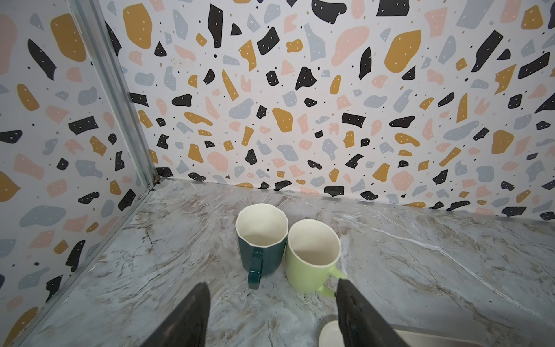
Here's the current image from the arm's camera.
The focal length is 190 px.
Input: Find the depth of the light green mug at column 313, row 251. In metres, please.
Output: Around 0.358 m
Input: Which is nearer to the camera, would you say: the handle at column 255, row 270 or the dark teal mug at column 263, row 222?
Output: The handle
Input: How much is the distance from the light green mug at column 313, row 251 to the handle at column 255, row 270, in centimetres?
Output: Around 13.4 cm
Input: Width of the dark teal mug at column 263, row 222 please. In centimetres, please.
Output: Around 7.4 cm
